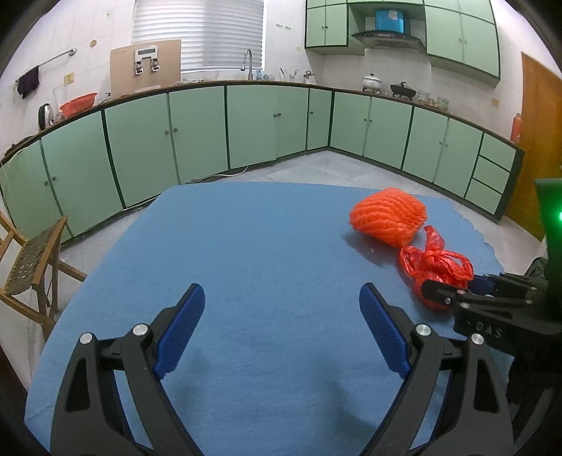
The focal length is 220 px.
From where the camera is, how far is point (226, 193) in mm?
349

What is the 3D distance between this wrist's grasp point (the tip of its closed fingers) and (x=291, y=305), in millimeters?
58

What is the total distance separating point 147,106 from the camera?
38.03 inches

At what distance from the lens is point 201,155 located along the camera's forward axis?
1429 millimetres

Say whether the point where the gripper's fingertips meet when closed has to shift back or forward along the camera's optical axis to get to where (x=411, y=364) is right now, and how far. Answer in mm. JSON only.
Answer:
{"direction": "back", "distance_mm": 75}

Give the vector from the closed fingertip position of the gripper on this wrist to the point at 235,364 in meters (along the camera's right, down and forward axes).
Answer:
(-0.035, 0.064, 0.002)

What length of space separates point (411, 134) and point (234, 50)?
1935 millimetres

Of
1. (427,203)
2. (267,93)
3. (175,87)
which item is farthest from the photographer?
(267,93)

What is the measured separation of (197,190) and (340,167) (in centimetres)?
187.1

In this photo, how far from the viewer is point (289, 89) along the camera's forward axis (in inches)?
64.98

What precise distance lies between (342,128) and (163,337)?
2577 mm

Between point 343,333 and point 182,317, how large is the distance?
0.126m

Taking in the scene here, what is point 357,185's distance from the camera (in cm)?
164.5

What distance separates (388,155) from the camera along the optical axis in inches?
77.42

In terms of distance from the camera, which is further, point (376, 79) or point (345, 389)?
point (376, 79)

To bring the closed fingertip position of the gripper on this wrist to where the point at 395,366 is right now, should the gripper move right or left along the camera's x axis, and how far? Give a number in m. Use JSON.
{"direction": "right", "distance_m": 0.044}

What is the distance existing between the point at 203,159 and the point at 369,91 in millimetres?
1979

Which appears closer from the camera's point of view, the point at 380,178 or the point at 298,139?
the point at 380,178

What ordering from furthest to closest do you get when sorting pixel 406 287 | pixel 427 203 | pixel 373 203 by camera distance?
pixel 427 203
pixel 373 203
pixel 406 287

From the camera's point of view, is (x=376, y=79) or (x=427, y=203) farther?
(x=376, y=79)

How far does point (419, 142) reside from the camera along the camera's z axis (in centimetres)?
164.5

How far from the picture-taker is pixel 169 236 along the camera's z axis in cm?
25.1

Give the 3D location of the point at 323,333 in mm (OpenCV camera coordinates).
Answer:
(33, 83, 156)

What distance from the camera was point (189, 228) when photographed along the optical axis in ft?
0.875

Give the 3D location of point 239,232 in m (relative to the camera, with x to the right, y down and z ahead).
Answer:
(-0.054, 0.003, 0.261)

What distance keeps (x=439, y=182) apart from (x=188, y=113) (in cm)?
223.0

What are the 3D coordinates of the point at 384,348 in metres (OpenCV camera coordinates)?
(0.045, 0.053, 0.078)
